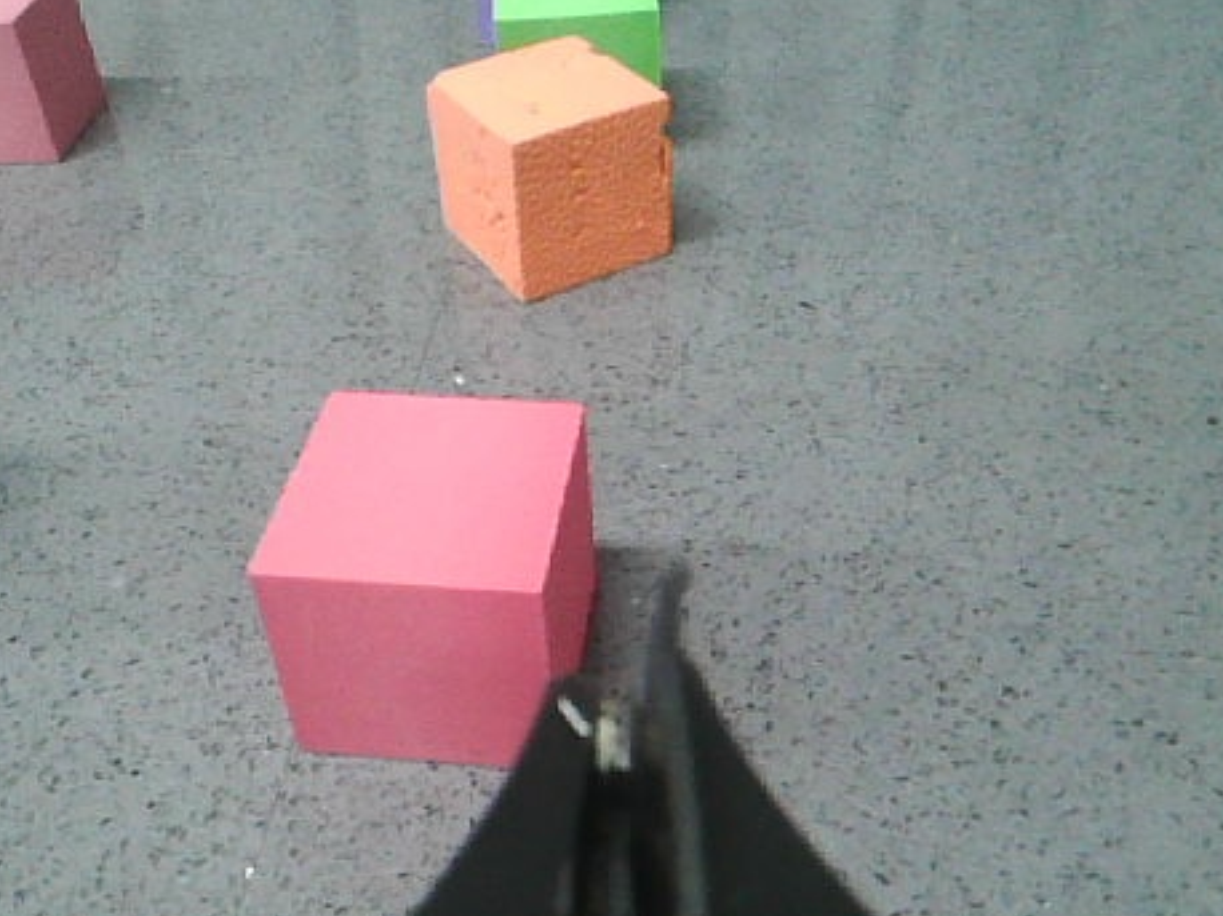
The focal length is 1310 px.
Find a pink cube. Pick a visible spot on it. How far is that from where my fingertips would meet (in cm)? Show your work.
Where the fingertips would meet: at (633, 773), depth ≈ 11.7 cm
Pink cube: at (423, 570), depth ≈ 26.7 cm
Forward = object depth - fingertip depth = 26.7 - 11.7 = 15.0 cm
Right of the fingertips ≈ -3.9 cm
Down from the fingertips ≈ 0.0 cm
Total distance = sqrt(forward^2 + right^2 + down^2) = sqrt(15.0^2 + (-3.9)^2 + 0.0^2) = 15.5 cm
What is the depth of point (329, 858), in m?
0.285
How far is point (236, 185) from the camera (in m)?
0.519
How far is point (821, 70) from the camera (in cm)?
57.8
